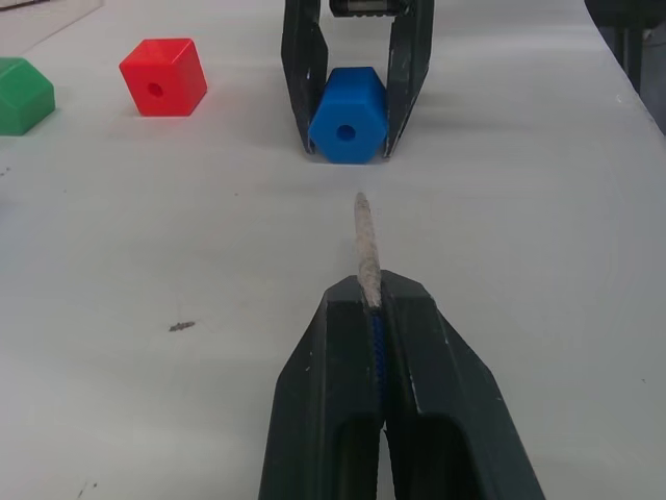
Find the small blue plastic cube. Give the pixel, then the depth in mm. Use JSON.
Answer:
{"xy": [349, 116], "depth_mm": 156}

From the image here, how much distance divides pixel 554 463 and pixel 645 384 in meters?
0.033

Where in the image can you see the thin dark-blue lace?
[377,345]

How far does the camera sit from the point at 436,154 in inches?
6.95

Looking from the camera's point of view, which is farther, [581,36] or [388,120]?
[581,36]

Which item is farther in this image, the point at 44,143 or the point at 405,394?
the point at 44,143

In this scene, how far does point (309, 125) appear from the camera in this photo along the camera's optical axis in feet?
0.539

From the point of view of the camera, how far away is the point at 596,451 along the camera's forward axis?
9.2cm

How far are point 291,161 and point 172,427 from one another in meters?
0.117

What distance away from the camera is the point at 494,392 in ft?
0.208

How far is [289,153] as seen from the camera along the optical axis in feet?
0.611

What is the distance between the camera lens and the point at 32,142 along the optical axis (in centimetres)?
21.9

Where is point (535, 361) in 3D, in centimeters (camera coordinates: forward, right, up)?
(10.8, 5.4, -3.0)

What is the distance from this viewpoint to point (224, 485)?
0.095 m

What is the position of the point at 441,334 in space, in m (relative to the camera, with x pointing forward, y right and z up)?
(0.070, 0.019, -0.015)

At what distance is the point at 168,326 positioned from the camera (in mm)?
128

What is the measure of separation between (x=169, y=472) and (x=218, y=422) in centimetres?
1.5

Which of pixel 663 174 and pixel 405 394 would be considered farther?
pixel 663 174

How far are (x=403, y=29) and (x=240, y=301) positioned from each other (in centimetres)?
11.8
